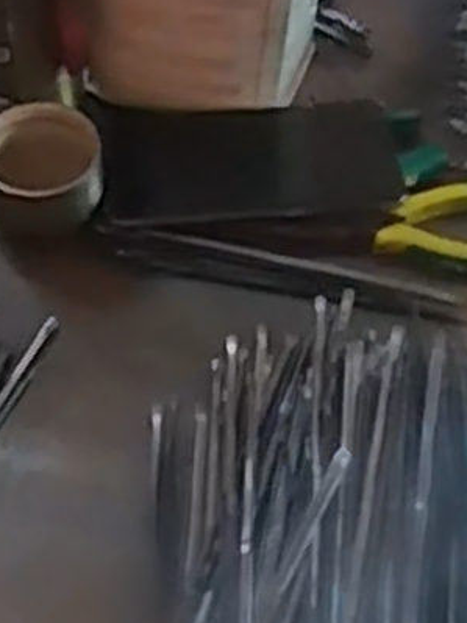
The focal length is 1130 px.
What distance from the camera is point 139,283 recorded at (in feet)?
1.938

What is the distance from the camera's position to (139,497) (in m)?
0.517

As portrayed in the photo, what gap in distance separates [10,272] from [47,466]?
11.4cm

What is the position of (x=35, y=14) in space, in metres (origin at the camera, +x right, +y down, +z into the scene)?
(-0.098, -0.145, 0.557)

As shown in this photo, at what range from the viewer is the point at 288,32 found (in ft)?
1.972

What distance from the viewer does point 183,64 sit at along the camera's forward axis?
0.622m

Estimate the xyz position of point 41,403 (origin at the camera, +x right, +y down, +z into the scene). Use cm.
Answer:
(-9.4, 4.5, 54.4)

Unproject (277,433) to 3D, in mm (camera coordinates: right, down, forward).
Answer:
(20, 57, 531)

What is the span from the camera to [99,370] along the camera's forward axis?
55.7cm

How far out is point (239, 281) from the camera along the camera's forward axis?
591 mm

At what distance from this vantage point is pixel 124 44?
622 millimetres

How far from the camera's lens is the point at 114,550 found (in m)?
0.501

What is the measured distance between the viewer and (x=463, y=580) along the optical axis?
0.454m

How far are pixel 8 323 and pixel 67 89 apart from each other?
133 mm
